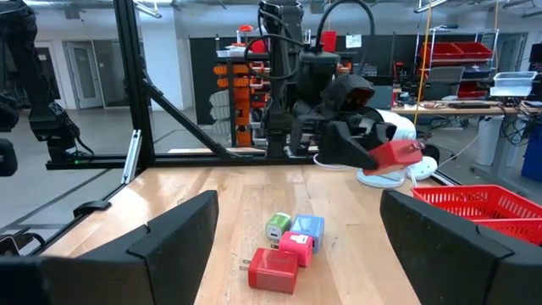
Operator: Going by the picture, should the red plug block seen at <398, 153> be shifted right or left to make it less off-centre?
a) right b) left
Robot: b
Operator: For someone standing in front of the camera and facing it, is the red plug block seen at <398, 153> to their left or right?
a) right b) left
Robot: b
